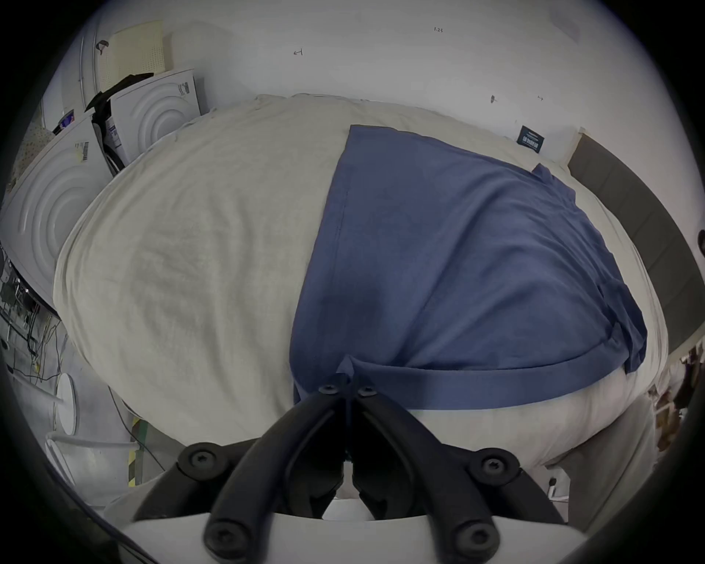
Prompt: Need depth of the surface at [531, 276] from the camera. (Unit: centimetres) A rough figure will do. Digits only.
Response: 18

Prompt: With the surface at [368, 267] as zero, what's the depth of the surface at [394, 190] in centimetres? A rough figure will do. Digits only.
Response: 5

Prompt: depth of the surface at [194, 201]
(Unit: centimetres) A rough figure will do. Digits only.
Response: 20

